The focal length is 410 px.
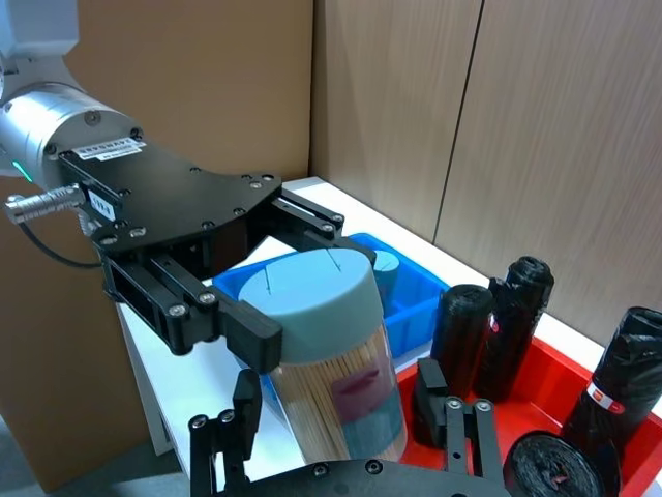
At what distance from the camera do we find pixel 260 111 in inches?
33.08

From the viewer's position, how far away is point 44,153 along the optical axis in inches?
7.30

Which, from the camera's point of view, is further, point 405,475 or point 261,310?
point 261,310

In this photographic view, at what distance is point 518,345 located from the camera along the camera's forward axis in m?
0.387

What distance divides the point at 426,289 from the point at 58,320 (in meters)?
0.701

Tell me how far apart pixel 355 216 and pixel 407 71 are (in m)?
0.277

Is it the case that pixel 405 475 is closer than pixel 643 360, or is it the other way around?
pixel 405 475

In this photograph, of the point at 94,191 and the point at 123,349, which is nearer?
the point at 94,191

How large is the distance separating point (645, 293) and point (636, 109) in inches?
8.14

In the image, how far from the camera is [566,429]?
14.09 inches

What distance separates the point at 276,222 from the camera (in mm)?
190

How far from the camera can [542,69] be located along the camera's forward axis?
0.498m

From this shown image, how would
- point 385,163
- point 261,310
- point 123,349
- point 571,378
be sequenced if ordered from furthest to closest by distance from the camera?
point 123,349
point 385,163
point 571,378
point 261,310

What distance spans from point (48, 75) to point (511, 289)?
1.226ft

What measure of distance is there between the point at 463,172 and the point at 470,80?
13.3 cm

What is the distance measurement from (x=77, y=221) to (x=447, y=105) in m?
0.663

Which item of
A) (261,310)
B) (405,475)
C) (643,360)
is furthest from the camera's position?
(643,360)

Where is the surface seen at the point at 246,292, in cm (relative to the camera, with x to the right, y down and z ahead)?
(-3.0, 1.6, 14.8)

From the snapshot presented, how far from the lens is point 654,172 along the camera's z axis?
431mm

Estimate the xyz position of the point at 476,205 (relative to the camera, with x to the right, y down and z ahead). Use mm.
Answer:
(227, -67, 627)

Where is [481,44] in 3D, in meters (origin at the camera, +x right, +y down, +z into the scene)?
(0.209, -0.281, 0.553)

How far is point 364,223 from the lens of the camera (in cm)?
78.3

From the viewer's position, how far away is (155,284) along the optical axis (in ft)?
0.442
